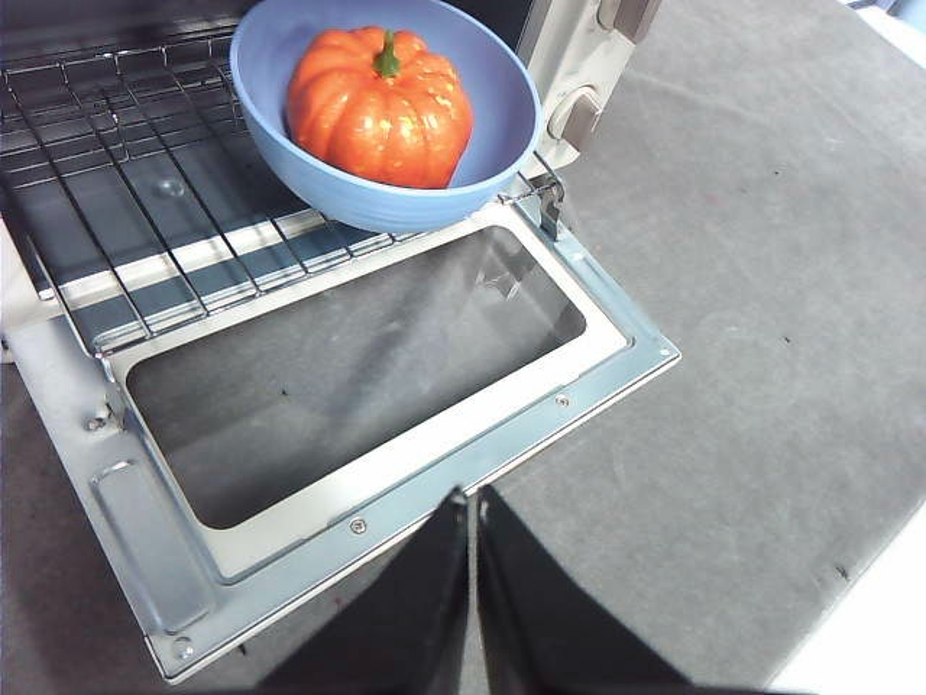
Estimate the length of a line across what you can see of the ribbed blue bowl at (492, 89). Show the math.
Physical size ≈ 13.7 cm
Opposite edges: (245, 116), (541, 116)
Size in the image = 541 − 245 = 296 px
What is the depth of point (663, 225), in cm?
49.3
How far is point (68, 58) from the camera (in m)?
0.36
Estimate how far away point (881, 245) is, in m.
0.55
